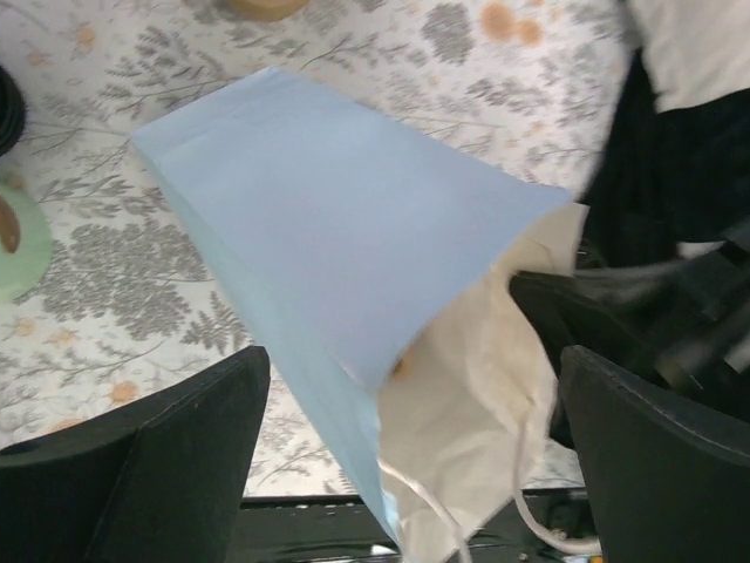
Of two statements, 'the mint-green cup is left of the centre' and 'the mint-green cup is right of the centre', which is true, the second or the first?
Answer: the first
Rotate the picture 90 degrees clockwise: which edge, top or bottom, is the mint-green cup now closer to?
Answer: top
